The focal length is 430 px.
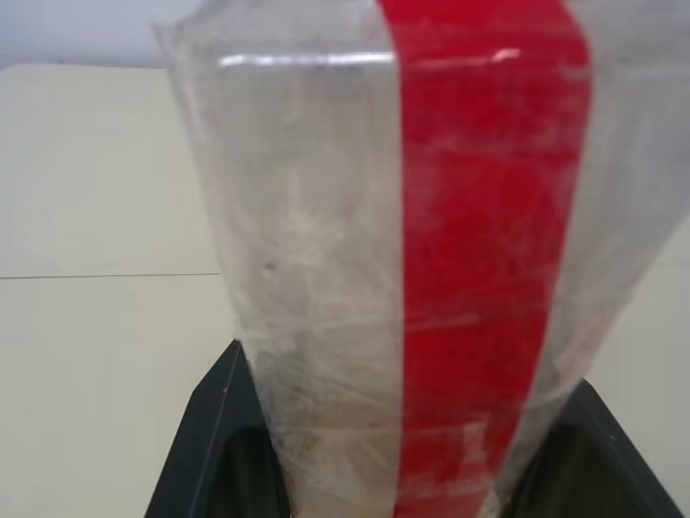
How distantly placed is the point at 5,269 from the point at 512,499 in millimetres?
242

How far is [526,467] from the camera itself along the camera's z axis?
6.9 centimetres

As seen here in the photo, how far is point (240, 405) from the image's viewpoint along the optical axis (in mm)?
64

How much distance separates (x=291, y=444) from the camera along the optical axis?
0.065 m

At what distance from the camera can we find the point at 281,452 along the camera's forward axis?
0.065 metres

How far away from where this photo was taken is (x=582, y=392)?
72mm

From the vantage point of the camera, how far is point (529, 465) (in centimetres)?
6.8

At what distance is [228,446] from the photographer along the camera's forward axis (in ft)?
0.202

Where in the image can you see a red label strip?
(491, 248)

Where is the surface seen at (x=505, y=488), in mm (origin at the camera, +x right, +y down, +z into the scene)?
(26, 38, 69)

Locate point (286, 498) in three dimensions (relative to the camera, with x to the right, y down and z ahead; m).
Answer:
(-0.009, 0.037, 0.066)

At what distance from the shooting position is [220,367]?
0.071m
